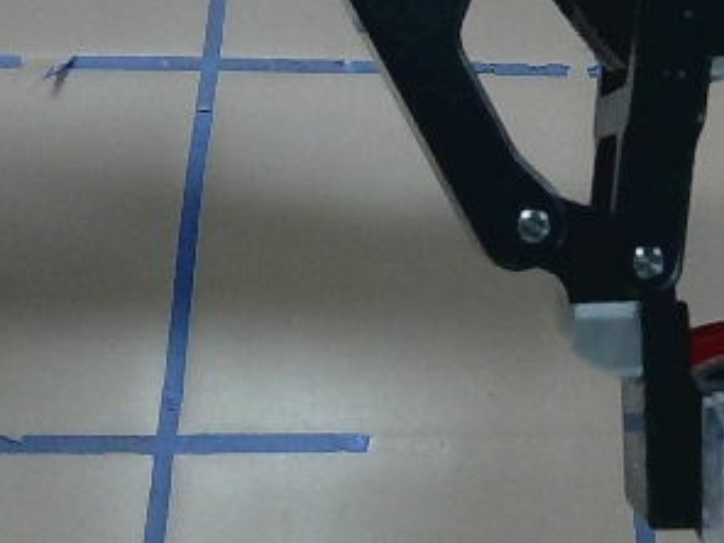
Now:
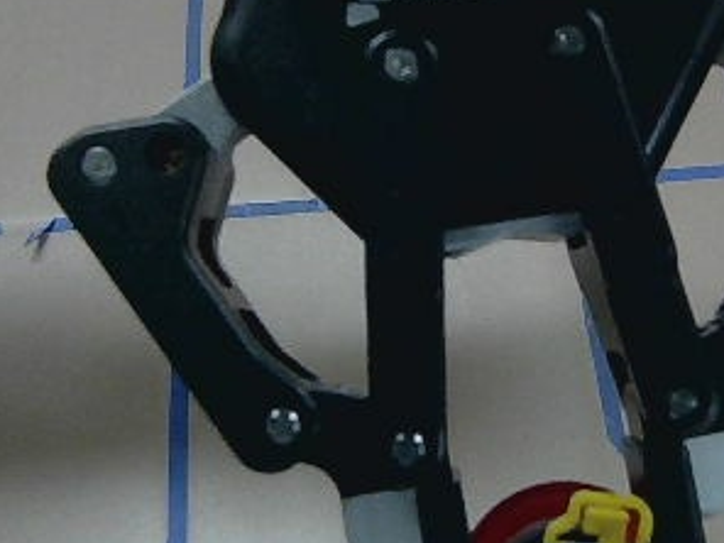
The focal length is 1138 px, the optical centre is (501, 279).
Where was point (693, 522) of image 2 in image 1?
moved
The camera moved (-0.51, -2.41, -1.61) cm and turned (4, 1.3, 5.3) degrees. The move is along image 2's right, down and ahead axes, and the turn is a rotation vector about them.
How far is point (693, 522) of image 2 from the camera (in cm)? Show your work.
In image 1: it moved, so can't triangulate
Depth by eye ≈ 17.9 cm
